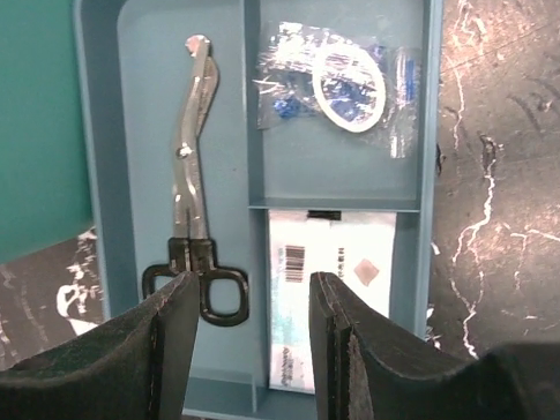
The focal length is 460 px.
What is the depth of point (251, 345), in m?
0.241
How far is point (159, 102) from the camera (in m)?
0.227
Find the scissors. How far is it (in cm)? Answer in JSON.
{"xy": [191, 247], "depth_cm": 23.5}
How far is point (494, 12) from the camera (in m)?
0.186
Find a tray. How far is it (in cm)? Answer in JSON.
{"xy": [142, 2], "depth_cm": 21.8}
